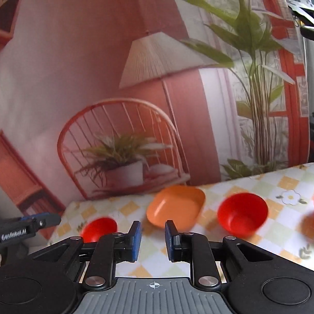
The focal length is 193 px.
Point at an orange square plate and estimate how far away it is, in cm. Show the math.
Position in the image: (176, 206)
Endpoints: (151, 202), (201, 211)
Span in the image = √((201 - 151)² + (211 - 202)²) = 51 px
Real span ≈ 14.2 cm
Distance = focal length × real span / span in the image = 193 × 14.2 / 51 = 53.7 cm
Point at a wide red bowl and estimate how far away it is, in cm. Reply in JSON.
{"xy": [242, 214], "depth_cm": 42.7}
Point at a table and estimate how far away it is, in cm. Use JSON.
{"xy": [287, 231], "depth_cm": 34.6}
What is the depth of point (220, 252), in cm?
8.7
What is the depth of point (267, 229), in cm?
37.5
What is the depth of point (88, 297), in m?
0.047
